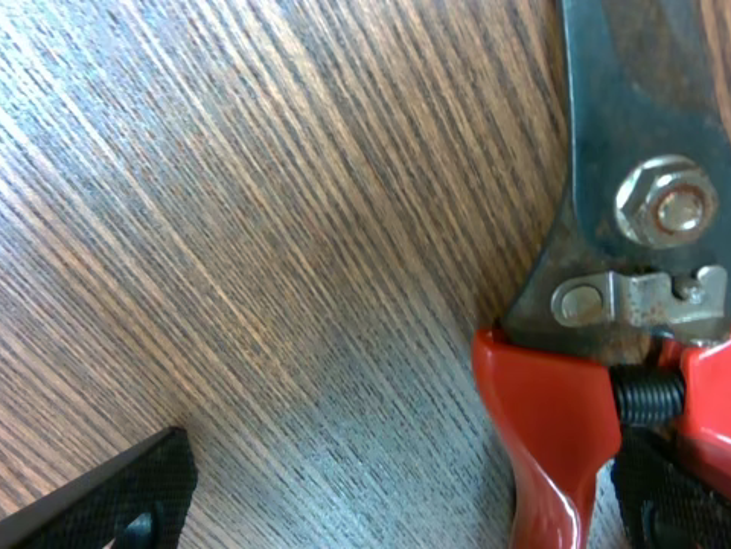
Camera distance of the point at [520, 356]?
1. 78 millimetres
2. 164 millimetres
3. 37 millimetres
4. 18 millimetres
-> 1
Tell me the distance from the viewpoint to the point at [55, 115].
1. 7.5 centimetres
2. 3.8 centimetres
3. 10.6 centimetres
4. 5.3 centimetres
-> 1
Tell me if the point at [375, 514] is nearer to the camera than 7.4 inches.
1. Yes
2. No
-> 1
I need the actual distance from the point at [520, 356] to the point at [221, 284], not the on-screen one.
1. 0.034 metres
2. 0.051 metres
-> 2
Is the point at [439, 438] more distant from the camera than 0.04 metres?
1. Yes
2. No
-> 1
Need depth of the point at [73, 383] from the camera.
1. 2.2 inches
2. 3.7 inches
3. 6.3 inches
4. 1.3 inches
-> 2
